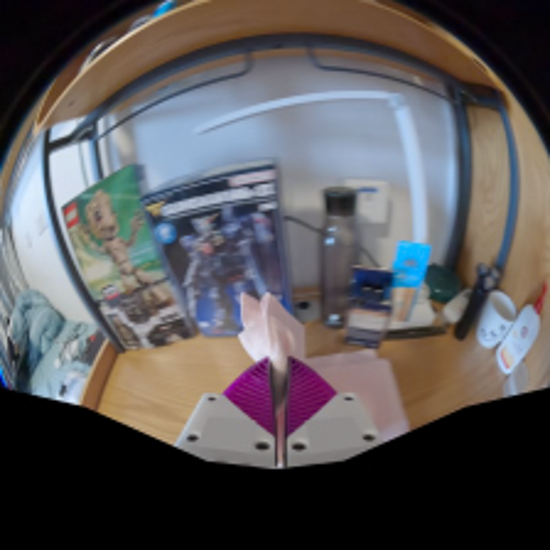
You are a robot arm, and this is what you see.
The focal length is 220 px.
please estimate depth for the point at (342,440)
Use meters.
It's roughly 0.061 m from the lens.
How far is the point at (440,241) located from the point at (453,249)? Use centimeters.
Somewhere around 4.5 cm.
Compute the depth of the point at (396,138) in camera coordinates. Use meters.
The camera is 0.334 m from the point at (396,138).
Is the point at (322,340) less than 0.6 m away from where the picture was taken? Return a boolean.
true
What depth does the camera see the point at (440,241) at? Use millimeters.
That's 457 mm.
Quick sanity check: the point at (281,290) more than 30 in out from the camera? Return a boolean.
false
